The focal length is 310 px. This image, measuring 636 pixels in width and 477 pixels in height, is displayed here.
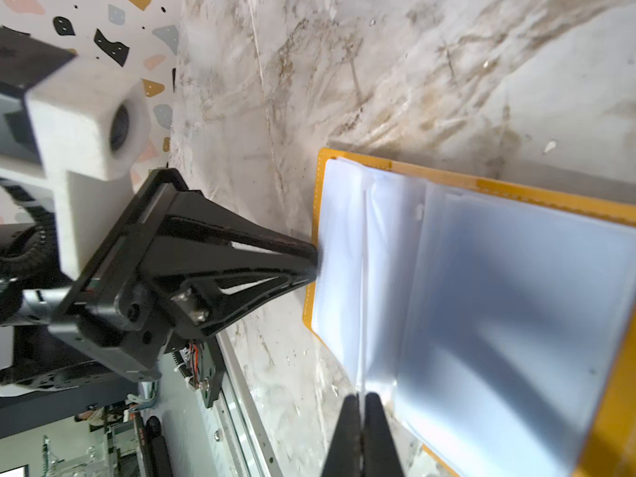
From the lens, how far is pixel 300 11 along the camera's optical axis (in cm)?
19.7

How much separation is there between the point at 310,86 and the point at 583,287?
0.171 m

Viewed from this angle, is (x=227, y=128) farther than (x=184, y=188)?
Yes

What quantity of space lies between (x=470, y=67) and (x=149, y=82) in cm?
56.7

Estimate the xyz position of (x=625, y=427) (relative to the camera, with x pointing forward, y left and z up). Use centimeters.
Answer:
(6.9, -7.7, -4.5)

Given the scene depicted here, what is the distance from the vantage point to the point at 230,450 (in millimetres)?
329

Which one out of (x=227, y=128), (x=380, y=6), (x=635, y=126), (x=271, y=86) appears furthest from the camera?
(x=227, y=128)

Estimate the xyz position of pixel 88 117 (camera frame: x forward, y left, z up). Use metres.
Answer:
(0.108, 0.070, 0.036)

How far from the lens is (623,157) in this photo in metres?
0.071

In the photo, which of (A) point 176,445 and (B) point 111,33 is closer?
(B) point 111,33

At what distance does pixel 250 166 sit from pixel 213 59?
0.146 meters

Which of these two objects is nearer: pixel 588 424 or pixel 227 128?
pixel 588 424

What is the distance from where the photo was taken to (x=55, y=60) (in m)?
0.115

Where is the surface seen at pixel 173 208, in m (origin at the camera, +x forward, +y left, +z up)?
(0.178, 0.075, 0.015)

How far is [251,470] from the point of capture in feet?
0.973

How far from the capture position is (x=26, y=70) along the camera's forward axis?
0.109m

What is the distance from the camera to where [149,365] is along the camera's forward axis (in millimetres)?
175

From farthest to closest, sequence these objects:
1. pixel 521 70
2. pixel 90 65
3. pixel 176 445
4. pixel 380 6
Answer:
pixel 176 445 → pixel 380 6 → pixel 90 65 → pixel 521 70

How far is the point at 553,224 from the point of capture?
0.257 ft

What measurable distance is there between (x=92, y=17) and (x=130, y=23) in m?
0.042

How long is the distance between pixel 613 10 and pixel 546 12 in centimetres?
1.8

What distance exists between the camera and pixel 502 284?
9.1 centimetres

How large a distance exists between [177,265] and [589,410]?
163 mm
